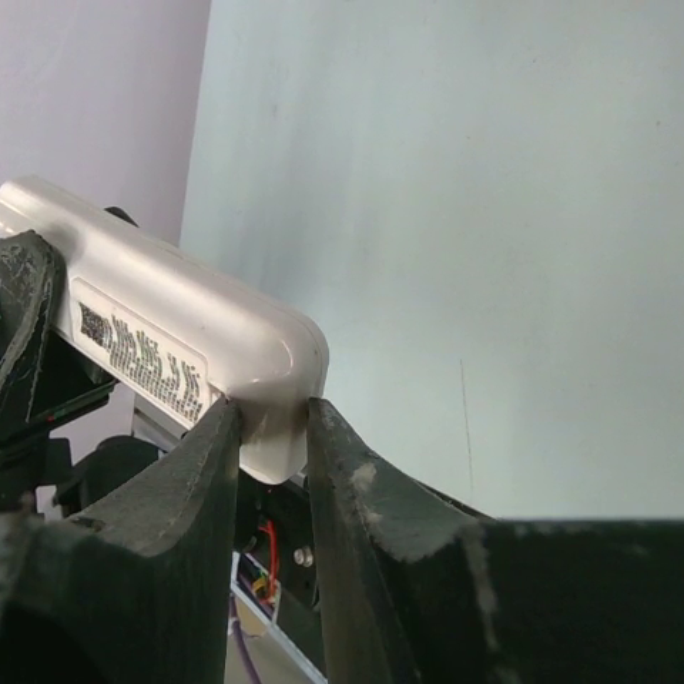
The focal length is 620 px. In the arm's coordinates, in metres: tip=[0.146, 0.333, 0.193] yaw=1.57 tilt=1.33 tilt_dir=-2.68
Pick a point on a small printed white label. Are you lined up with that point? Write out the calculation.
Small printed white label: at (143, 355)
Going straight down, the gripper lands at: (677, 426)
Offset right in the picture ≈ -0.029 m
Offset up in the picture ≈ 0.017 m
Picture right, in the arm's axes = (cos(yaw), sin(yaw)) = (cos(1.57), sin(1.57)) = (0.001, 1.000)
Picture up, in the arm's axes = (-sin(yaw), cos(yaw)) = (-1.000, 0.001)
Move = offset right · picture right + offset up · picture up = -0.029 · (0.001, 1.000) + 0.017 · (-1.000, 0.001) = (-0.017, -0.029) m
Target = tip + move = (0.146, 0.333) + (-0.017, -0.029) = (0.129, 0.304) m
Distance to move = √((-0.017)² + (-0.029)²) = 0.034 m
Lined up (within 0.02 m)? 0.034 ≥ 0.02, so no
